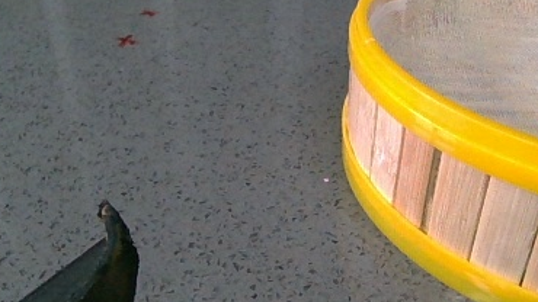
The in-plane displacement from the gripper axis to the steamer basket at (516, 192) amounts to 1.9 inches right and 1.4 inches down.
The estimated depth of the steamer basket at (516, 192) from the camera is 6.9 inches.
